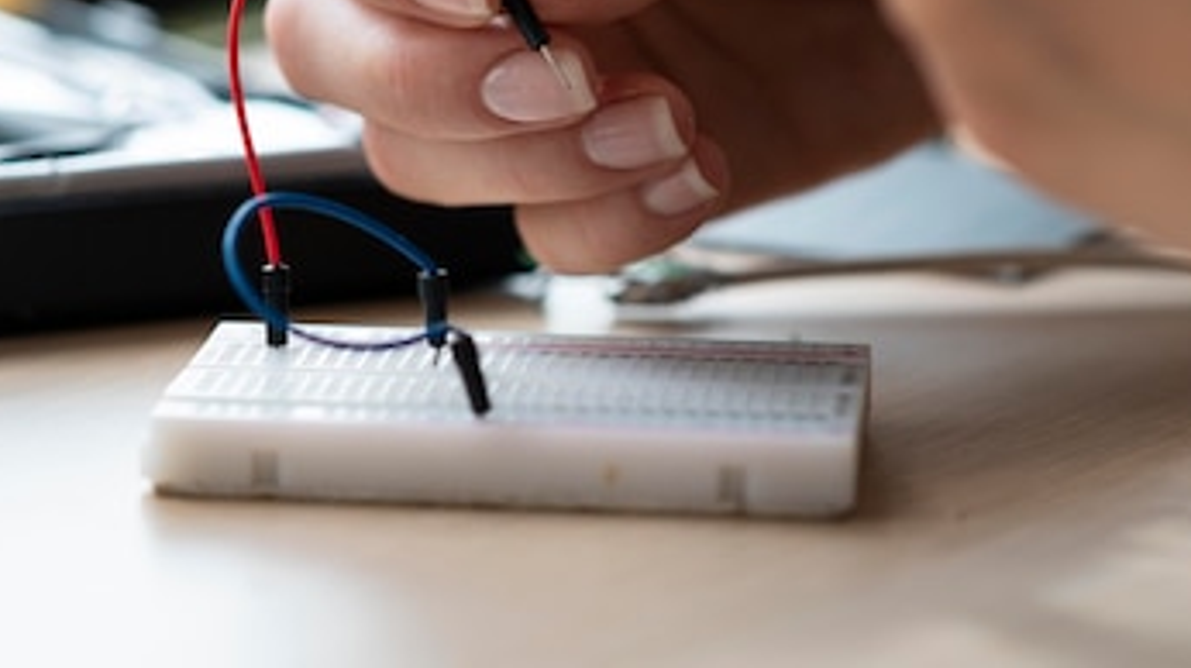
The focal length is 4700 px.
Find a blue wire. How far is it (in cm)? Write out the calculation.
Location: (332, 215)
Endpoints: (225, 232), (442, 325)
Apparent size = √((442 − 225)² + (325 − 232)²) = 236 px
Physical size ≈ 3.1 cm
Distance = focal length × physical size ÷ apparent size = 4700 × 3.1 ÷ 236 = 61.7 cm
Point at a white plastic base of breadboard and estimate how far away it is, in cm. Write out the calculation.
Location: (528, 425)
Endpoints: (149, 418), (858, 425)
Apparent size = √((858 − 149)² + (425 − 418)²) = 709 px
Physical size ≈ 8.1 cm
Distance = focal length × physical size ÷ apparent size = 4700 × 8.1 ÷ 709 = 53.7 cm
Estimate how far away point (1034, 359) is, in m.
0.600
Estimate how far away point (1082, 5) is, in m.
0.470
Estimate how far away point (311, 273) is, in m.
0.628
